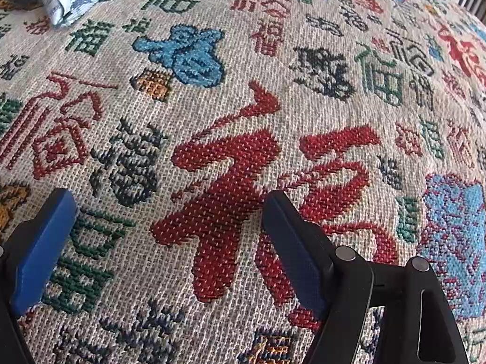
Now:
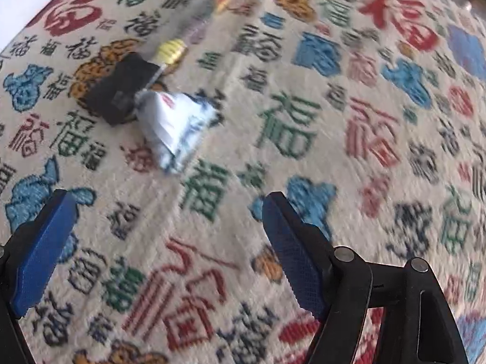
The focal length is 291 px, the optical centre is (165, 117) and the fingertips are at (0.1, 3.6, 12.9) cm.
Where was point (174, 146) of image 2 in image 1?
[65, 4]
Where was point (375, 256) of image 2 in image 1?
[284, 86]
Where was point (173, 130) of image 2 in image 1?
out of view
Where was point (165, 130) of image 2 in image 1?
out of view
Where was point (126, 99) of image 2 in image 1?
out of view
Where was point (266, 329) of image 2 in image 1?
[152, 150]
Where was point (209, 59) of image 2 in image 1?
out of view
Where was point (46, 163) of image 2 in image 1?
out of view
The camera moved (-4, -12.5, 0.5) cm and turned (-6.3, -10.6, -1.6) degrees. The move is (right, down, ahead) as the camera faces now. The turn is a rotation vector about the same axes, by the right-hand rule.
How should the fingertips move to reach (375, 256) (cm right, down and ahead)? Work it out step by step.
Match in image 1: (284, 86)
Lens distortion: too large to triangulate
Depth by eye ≈ 13.8 cm
Right of the camera ≈ 13.9 cm
Down from the camera ≈ 9.2 cm
From the fingertips = (right, down, depth) − fingertips = (13.9, 9.2, 13.8) − (0.1, 3.6, 12.9) = (13.8, 5.6, 0.9) cm
Would closing now pinch that exact spot? no
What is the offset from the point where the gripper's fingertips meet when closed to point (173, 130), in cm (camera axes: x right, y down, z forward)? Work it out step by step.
Match in image 1: out of view, so can't triangulate
Depth by eye ≈ 18.1 cm
Right of the camera = (x − centre x) × depth / focal length = (173 − 165) × 18.1 / 291 = 0.5 cm
Down from the camera = (y − centre y) × depth / focal length = (130 − 117) × 18.1 / 291 = 0.8 cm
From the fingertips = (right, down, depth) − fingertips = (0.5, 0.8, 18.1) − (0.1, 3.6, 12.9) = (0.4, -2.8, 5.2) cm
Would closing now pinch that exact spot? no
